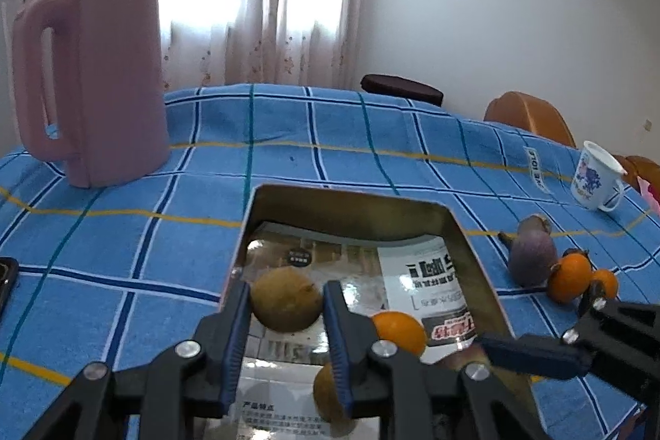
Question: Is it wrong to say the pink jug isn't to the left of the yellow-brown round fruit at <287, 301>?
Answer: yes

Question: Suppose the yellow-brown round fruit at <287, 301> and the pink jug were shifted, keeping their distances from the camera, so it looked straight through both. Which would be in front, the yellow-brown round fruit at <287, 301> or the pink jug?
Answer: the yellow-brown round fruit

Question: After turning the image 90 degrees counterclockwise, is the yellow-brown round fruit at <287, 301> below or above the pink jug?
Answer: above

Question: If a sonar at the camera pinged, whose echo would come back first, the yellow-brown round fruit at <287, 301> or the pink jug?
Answer: the yellow-brown round fruit

Question: Swinging the camera right or left: which one points it more away from the blue checked cloth at <122, 269>?
Answer: right

Question: Sliding the camera sideways to get the blue checked cloth at <122, 269> out of the shot quickest, which way should it move, left or right?
Answer: right

